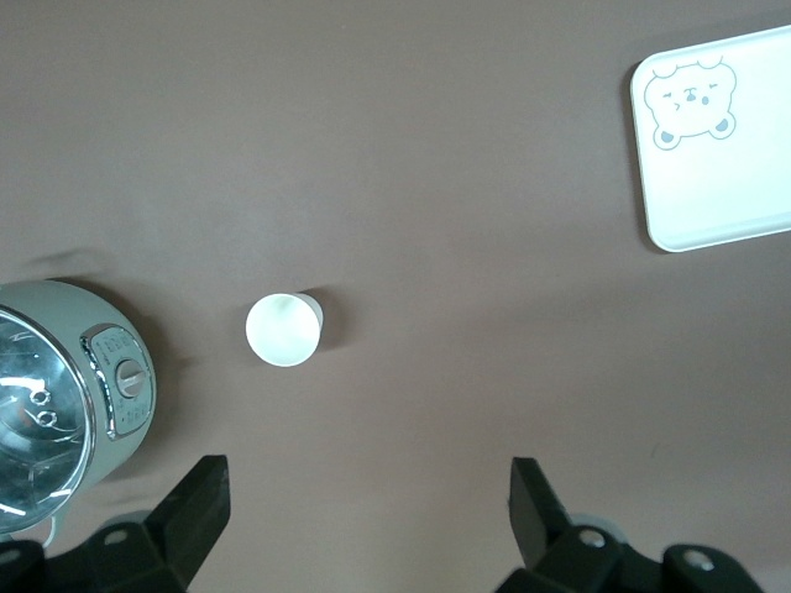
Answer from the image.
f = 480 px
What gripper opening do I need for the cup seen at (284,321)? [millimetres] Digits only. 79
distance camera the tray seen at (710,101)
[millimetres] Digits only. 536
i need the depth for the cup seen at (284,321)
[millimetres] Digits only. 521
